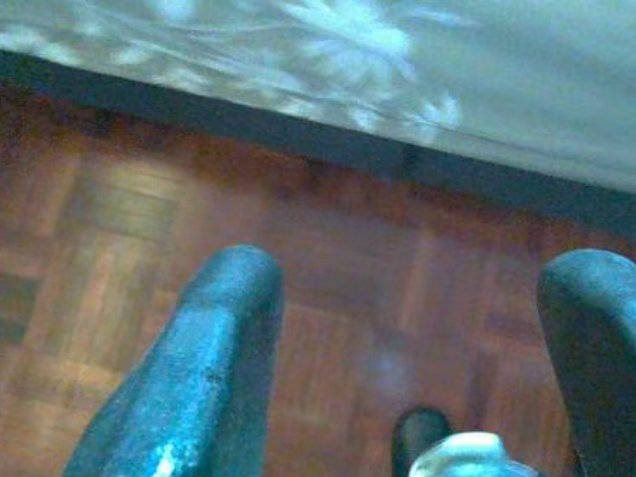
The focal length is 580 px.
wooden parquet floor pixel	71,230
